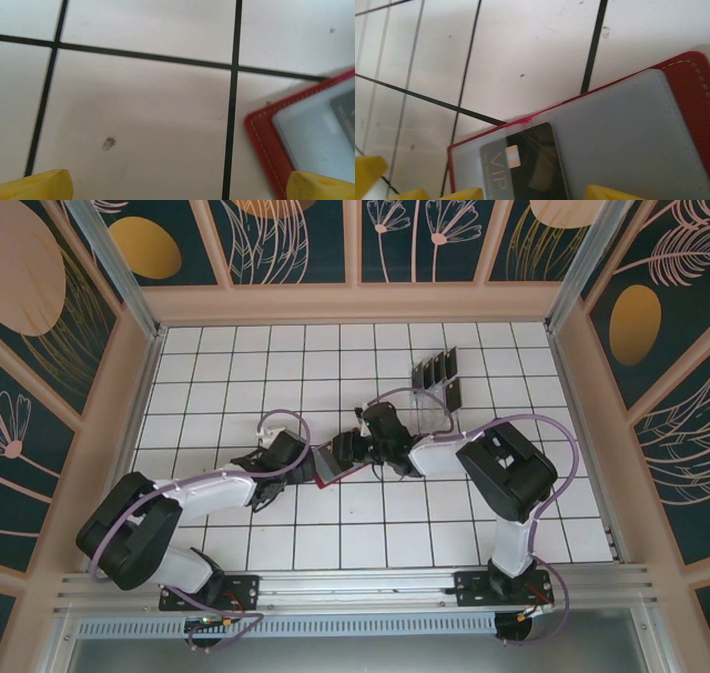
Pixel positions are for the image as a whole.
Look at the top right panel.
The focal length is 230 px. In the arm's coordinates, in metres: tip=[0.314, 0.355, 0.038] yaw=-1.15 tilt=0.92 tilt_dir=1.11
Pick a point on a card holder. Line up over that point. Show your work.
Card holder: pixel (694, 92)
Spot straight below the gripper: (553, 194)
Offset right in the picture ≈ 0.056 m
Offset up in the picture ≈ 0.037 m
Picture right, in the arm's axes = (cos(yaw), sin(yaw)) = (cos(-1.15), sin(-1.15)) = (0.408, -0.913)
Picture up, in the arm's axes = (-sin(yaw), cos(yaw)) = (0.913, 0.408)
Move = offset right × picture right + offset up × picture up = 0.056 × (0.408, -0.913) + 0.037 × (0.913, 0.408) = (0.057, -0.036) m
New position = tip + move = (0.314, 0.355) + (0.057, -0.036) = (0.371, 0.319) m
Length of the move = √(0.057² + (-0.036)²) = 0.067 m
Lined up already (within 0.02 m)? 0.067 ≥ 0.02, so no
